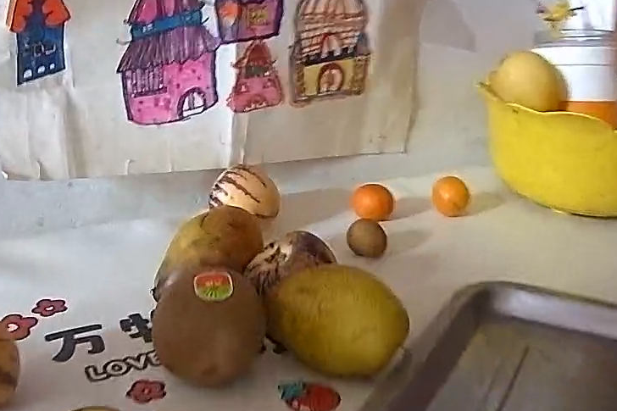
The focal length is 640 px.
Compared with the yellow bowl at pixel (x=570, y=162), is the brown kiwi at pixel (x=208, y=315) down or up in the picture? Down.
If the brown kiwi at pixel (x=208, y=315) stays put, which way does the yellow bowl at pixel (x=570, y=162) go to reach it, right or left? Left.
Does the brown kiwi at pixel (x=208, y=315) span more than 3.2 cm in width? Return a boolean. True
Along the camera's depth axis, is the yellow bowl at pixel (x=570, y=162) farther or closer than the brown kiwi at pixel (x=208, y=315)? Farther.
